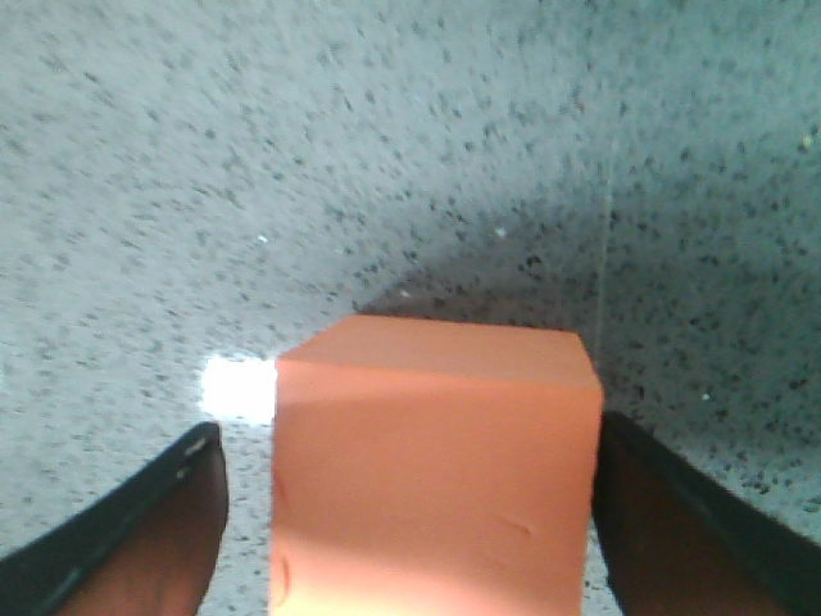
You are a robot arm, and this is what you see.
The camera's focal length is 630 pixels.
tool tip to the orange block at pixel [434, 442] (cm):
0.6
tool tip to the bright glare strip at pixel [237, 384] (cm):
8.7
